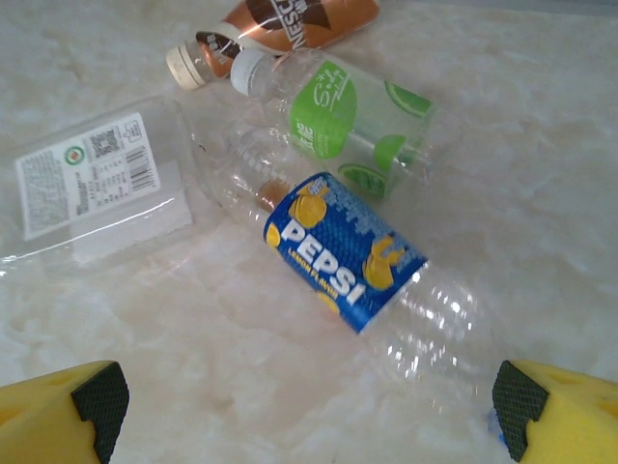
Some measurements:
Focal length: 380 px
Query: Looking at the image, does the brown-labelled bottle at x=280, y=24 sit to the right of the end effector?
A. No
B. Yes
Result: A. No
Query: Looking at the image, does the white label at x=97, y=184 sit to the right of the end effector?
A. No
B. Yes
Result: A. No
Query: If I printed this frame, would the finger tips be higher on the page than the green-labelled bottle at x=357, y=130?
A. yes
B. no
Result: B. no
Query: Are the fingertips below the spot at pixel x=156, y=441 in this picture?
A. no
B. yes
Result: A. no
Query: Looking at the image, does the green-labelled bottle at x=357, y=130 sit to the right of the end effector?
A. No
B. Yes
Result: B. Yes
